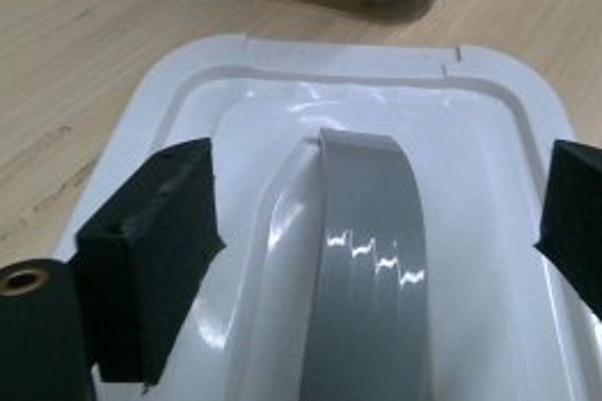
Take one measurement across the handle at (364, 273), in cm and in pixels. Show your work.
Physical size ≈ 2.4 cm
Opposite edges: (319, 270), (423, 279)
Size in the image = √((423 - 319)² + (279 - 270)²) = 104 px
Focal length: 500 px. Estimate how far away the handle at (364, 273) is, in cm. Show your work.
Distance = focal length × physical size / size in the image = 500 × 2.4 / 104 = 11.5 cm
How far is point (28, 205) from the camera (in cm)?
17.4
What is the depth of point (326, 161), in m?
0.140
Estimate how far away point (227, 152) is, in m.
0.185
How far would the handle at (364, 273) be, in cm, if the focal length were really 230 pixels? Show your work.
Distance = focal length × physical size / size in the image = 230 × 2.4 / 104 = 5.3 cm
